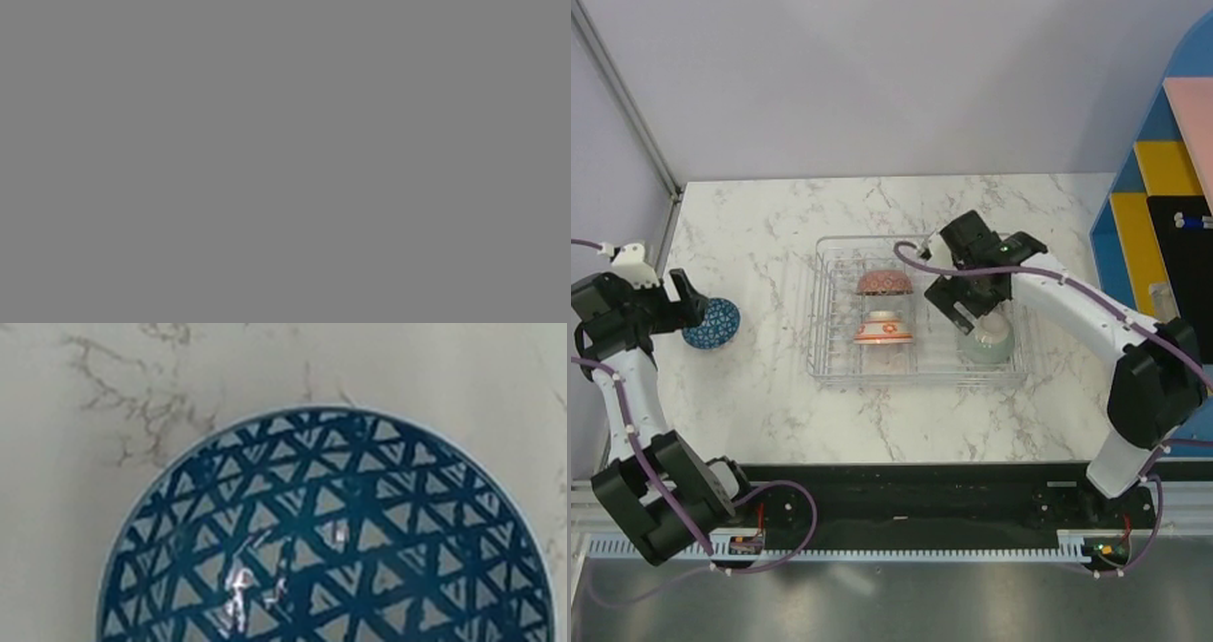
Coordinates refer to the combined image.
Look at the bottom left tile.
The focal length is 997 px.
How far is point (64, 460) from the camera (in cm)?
30.6
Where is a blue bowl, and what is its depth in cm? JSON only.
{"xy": [327, 638], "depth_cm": 30.1}
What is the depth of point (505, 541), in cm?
27.0
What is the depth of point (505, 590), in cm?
27.5
